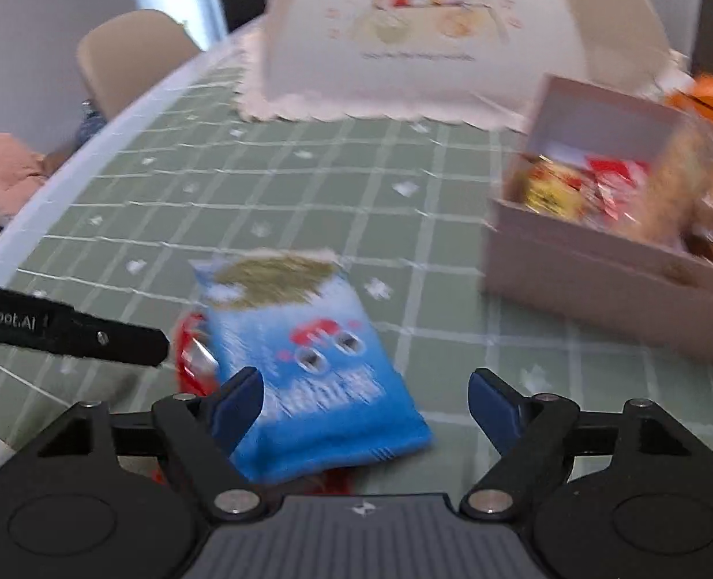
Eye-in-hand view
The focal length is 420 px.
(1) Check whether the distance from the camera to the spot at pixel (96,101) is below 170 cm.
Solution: Yes
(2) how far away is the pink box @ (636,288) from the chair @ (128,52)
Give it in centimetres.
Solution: ~117.2 cm
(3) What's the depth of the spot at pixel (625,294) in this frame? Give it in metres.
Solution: ~0.195 m
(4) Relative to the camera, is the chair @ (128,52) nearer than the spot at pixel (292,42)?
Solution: No
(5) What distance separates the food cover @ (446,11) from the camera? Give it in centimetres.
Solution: ~36.9 cm
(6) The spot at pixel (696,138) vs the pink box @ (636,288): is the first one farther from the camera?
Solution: Yes
